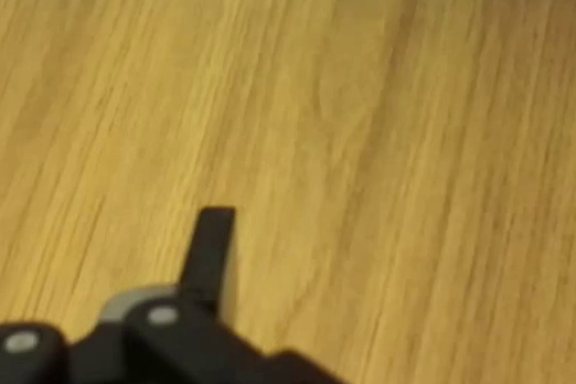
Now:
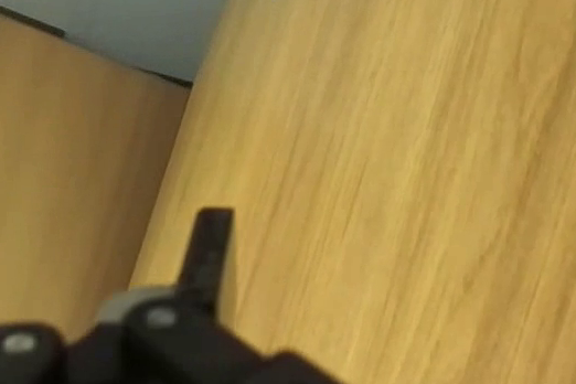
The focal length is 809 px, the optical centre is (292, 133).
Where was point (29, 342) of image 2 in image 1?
on the gripper
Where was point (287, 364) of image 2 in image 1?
on the gripper
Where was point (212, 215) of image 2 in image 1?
on the gripper
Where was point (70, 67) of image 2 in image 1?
out of view
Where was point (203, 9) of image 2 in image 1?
out of view
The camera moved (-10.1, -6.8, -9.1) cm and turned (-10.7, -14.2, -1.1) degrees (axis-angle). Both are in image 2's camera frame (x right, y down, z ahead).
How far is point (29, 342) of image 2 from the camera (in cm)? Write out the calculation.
Match in image 1: it moves with the camera, so can't triangulate
Depth by eye ≈ 10.7 cm
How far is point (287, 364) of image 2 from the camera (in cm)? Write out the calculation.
Match in image 1: it moves with the camera, so can't triangulate
Depth by eye ≈ 9.7 cm
